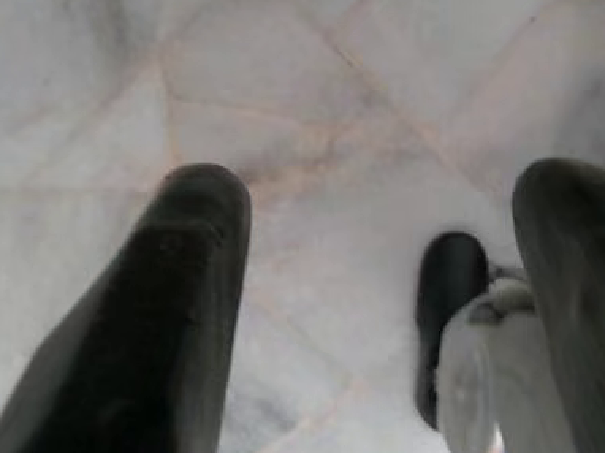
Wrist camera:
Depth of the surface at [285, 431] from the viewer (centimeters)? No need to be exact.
About 67 cm.
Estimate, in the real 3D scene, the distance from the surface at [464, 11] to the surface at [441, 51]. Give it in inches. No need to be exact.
About 2 in.
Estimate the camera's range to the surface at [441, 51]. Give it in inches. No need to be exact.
About 25 in.
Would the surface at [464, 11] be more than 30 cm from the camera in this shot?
Yes.
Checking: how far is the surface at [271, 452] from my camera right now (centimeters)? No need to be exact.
About 67 cm.
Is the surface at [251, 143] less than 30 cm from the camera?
No.
